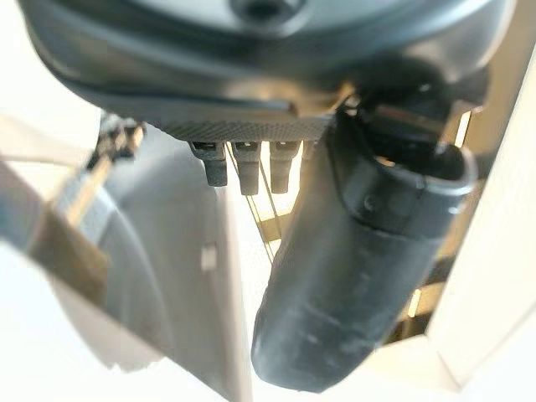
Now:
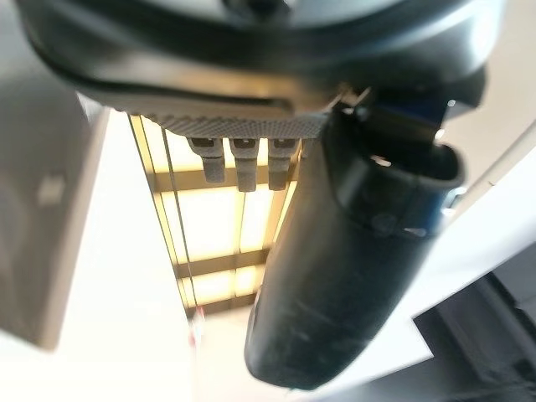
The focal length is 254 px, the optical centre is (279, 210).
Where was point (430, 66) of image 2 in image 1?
on the gripper
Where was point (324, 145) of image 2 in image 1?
on the gripper
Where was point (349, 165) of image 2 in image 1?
on the gripper
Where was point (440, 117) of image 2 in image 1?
on the gripper
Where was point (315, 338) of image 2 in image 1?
on the gripper
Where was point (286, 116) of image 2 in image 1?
on the gripper
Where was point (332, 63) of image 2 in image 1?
on the gripper
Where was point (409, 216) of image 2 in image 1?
on the gripper
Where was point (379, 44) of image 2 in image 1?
on the gripper
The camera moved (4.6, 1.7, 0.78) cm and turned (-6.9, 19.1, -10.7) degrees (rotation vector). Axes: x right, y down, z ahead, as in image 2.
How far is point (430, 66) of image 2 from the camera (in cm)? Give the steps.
In image 1: it moves with the camera, so can't triangulate
Depth by eye ≈ 4.7 cm
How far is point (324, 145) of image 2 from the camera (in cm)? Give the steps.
In image 1: it moves with the camera, so can't triangulate
Depth by eye ≈ 5.8 cm
